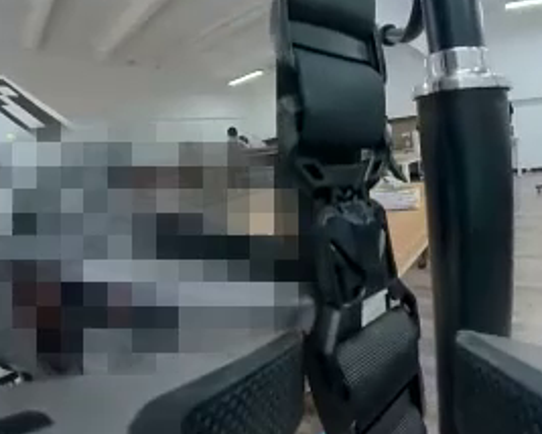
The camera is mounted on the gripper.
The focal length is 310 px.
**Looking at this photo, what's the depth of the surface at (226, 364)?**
Around 8.7 cm.

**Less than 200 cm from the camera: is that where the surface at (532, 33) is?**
No.

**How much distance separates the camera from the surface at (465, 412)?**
Around 8.3 cm.

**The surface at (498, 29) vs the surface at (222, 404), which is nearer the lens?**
The surface at (222, 404).

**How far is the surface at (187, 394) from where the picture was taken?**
Around 7.1 cm.

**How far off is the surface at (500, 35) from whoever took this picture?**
Around 381.1 cm.

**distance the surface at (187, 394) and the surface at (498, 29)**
Around 634.6 cm.

